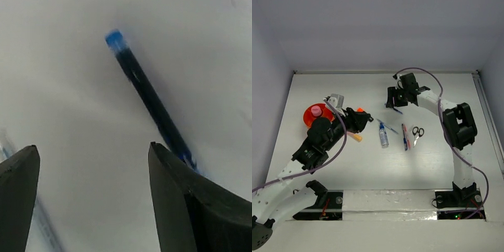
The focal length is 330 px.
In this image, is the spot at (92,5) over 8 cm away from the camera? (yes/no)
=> yes
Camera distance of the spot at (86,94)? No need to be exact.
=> approx. 20 cm
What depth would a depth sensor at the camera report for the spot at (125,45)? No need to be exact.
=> approx. 18 cm
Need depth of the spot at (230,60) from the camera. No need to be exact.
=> approx. 17 cm
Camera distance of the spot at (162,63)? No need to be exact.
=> approx. 18 cm
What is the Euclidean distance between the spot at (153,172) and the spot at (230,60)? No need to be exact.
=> approx. 7 cm
